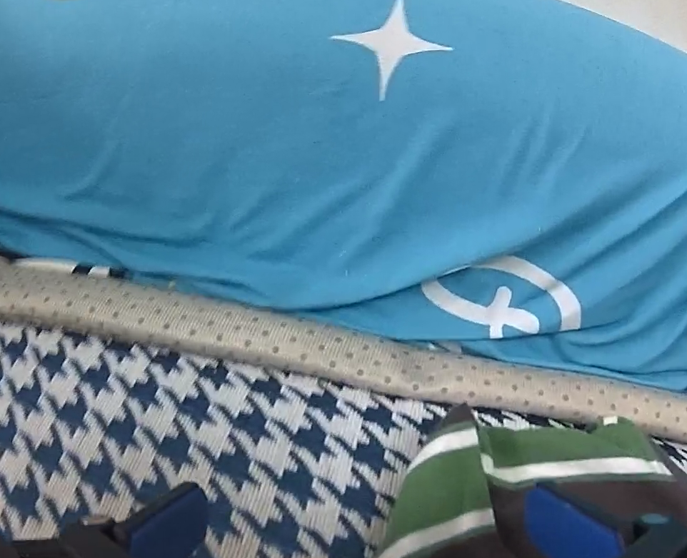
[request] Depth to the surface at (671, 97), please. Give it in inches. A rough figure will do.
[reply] It's about 8 inches away.
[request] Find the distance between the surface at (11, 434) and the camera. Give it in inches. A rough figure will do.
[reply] The depth is 7 inches.
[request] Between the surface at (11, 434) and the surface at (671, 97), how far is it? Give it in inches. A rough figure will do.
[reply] My estimate is 13 inches.
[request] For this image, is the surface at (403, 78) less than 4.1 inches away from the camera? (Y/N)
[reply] N
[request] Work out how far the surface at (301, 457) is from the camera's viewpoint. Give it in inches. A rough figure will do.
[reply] Estimated at 8 inches.
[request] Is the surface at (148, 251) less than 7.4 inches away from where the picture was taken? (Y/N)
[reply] N
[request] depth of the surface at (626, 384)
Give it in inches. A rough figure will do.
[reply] Looks like 9 inches.
